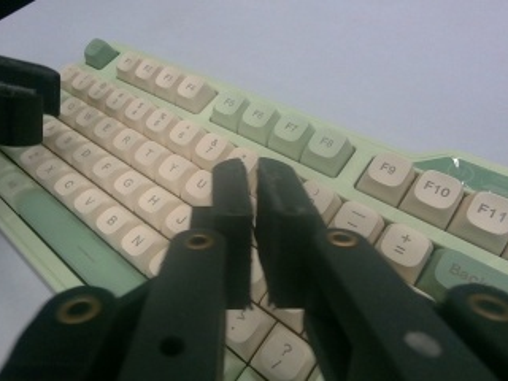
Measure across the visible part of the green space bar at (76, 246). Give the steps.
Physical size ≈ 1.8 cm
Endpoints: (64, 261), (91, 230)
Apparent size = √((91 - 64)² + (261 - 230)²) = 41 px
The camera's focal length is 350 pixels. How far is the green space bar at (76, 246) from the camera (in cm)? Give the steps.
Depth = focal length × physical size / apparent size = 350 × 1.8 / 41 = 15.4 cm
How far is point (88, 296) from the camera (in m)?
0.062
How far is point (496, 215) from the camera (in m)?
0.121
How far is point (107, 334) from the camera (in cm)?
5.4
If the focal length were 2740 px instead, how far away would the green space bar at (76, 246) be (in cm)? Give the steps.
Depth = focal length × physical size / apparent size = 2740 × 1.8 / 41 = 120.3 cm
